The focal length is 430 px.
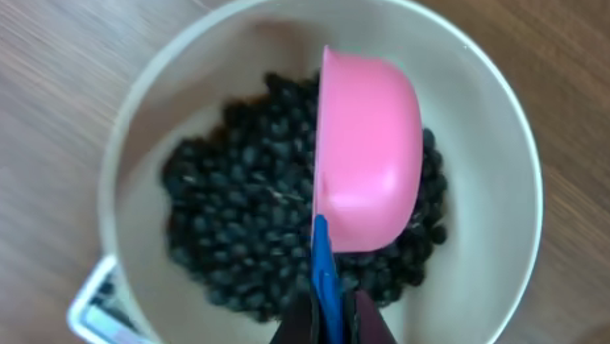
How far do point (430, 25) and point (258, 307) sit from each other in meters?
0.147

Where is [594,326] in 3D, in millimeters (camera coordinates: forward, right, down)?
(268, 190, 101)

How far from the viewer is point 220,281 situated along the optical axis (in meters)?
0.203

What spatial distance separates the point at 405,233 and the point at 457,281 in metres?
0.033

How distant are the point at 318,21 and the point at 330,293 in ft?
0.433

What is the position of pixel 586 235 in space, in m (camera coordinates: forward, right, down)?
(0.266, 0.184, 0.041)

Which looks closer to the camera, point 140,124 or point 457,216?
point 140,124

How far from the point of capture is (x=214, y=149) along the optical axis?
0.677 ft

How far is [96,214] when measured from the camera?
26.6cm

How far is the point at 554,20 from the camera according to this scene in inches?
10.30

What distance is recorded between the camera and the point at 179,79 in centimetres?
17.2

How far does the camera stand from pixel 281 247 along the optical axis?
207mm

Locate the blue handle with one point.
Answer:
[323,265]

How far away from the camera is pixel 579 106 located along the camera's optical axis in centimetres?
26.3

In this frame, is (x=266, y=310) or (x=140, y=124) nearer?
(x=140, y=124)

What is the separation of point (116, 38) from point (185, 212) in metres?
0.131

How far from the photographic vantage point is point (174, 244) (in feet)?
0.642

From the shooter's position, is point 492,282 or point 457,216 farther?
point 457,216
